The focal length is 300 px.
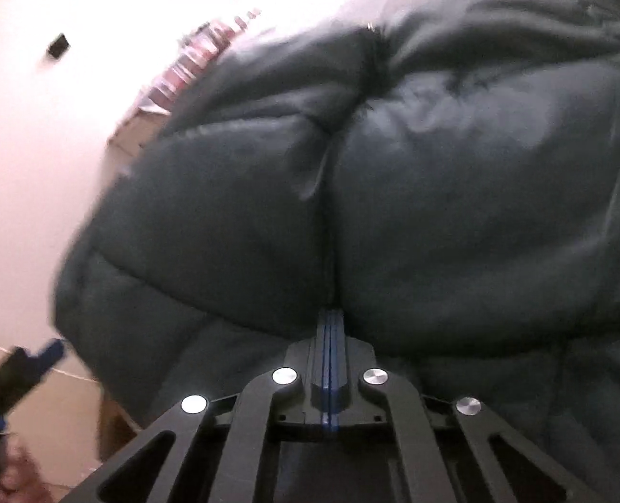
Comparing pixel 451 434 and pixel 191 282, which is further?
pixel 191 282

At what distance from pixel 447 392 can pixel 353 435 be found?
43 mm

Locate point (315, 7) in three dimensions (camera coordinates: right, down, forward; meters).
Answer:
(-0.001, -0.495, 0.445)

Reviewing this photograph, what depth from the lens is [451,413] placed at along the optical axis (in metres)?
0.066

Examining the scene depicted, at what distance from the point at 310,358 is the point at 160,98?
5.145 ft

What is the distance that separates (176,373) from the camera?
4.63 inches

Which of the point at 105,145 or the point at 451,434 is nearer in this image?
the point at 451,434

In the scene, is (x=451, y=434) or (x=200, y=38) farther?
(x=200, y=38)

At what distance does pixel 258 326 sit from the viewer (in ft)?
0.399

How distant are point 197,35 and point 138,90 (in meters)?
0.616

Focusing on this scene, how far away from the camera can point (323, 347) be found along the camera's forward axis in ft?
0.309

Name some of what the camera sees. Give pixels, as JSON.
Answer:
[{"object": "jacket", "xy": [432, 174]}]

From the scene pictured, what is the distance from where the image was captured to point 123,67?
1.434m

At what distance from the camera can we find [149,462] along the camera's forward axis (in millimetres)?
51

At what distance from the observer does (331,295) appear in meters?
0.119

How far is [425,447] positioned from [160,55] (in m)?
2.526

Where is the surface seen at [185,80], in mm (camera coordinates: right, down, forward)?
(-695, -922, 1300)

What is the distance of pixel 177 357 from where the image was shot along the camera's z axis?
0.120 m
